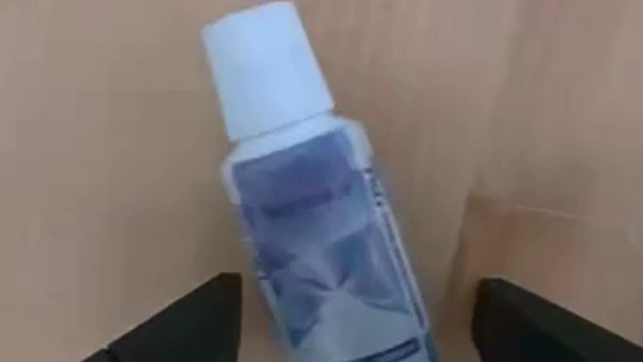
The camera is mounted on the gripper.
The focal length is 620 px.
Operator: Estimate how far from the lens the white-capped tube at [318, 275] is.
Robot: 8.8 cm
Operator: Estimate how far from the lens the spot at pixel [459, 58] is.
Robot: 10.6 cm
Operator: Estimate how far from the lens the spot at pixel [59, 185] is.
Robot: 11.3 cm
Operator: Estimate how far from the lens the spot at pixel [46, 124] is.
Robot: 11.3 cm
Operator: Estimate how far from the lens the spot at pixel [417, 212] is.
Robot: 10.8 cm
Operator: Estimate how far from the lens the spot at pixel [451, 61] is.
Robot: 10.6 cm
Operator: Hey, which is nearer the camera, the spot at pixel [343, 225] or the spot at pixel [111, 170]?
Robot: the spot at pixel [343, 225]
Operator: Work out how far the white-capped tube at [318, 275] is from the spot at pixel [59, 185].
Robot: 5.5 cm
